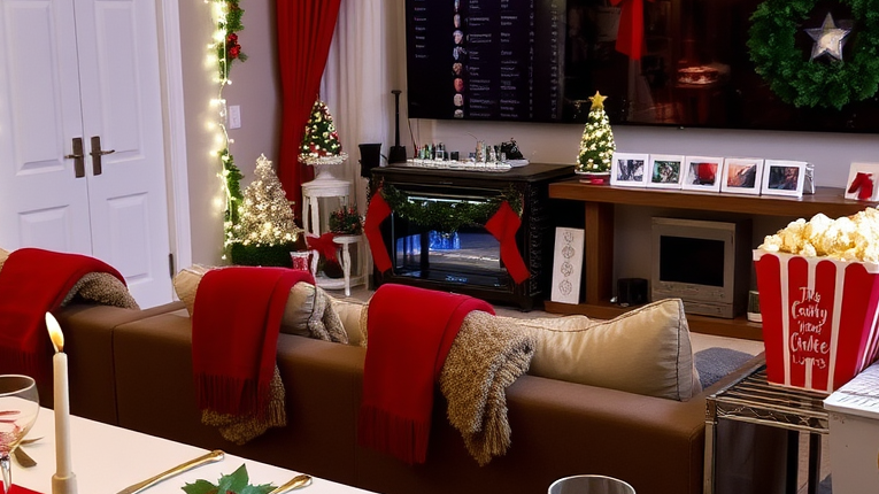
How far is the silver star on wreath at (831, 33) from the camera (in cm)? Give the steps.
Edge pixels: (830, 10), (830, 60)
True span ≈ 23.3 cm
Span in the image = 60 − 10 = 50 px
Focal length ≈ 1180 px
Distance = focal length × true span ÷ span in the image = 1180 × 23.3 ÷ 50 = 549.9 cm
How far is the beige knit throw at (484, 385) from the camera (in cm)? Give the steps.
Edge pixels: (505, 319), (470, 455)
True span ≈ 31.5 cm
Span in the image = √((505 − 470)² + (455 − 319)²) = 140 px
Distance = focal length × true span ÷ span in the image = 1180 × 31.5 ÷ 140 = 265.5 cm
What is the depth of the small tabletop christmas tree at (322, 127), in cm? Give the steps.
Edge pixels: (319, 98), (319, 164)
True span ≈ 37.5 cm
Span in the image = 164 − 98 = 66 px
Distance = focal length × true span ÷ span in the image = 1180 × 37.5 ÷ 66 = 670.5 cm
